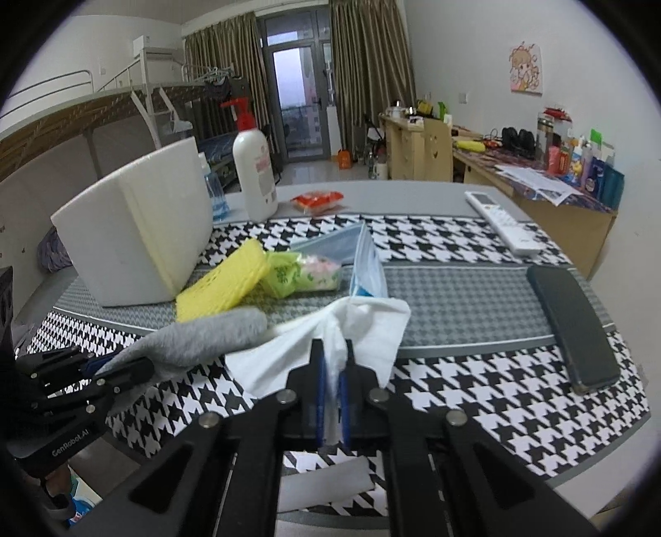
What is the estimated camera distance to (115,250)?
0.667 feet

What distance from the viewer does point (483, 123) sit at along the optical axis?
1308mm

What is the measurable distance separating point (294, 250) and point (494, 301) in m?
0.21

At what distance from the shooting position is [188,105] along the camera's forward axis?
2809mm

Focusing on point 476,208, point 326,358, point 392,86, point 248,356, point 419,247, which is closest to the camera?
point 326,358

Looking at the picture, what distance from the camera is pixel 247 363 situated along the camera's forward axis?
13.9 centimetres

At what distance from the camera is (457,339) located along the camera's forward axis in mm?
190

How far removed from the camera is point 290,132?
11.288 feet

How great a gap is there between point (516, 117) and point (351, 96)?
2663 mm

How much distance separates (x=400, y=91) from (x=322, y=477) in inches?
154.88

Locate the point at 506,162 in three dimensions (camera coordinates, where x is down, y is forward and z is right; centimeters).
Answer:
(-43.0, 67.3, 63.0)

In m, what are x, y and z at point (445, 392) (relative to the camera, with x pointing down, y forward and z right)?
(0.079, 0.156, 0.082)

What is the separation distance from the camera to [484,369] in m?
0.16

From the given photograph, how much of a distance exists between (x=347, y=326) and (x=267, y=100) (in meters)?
4.04

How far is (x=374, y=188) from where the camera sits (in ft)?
1.50

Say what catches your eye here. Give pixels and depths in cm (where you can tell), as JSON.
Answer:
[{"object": "white remote", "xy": [506, 225], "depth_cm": 29.1}, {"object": "black phone", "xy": [571, 326]}, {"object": "houndstooth tablecloth", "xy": [474, 392], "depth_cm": 15.1}, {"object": "blue face mask", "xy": [366, 264], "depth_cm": 22.3}, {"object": "white cloth", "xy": [364, 326], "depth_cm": 14.4}]

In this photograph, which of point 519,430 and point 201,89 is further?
point 201,89

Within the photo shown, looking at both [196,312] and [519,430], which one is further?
[196,312]
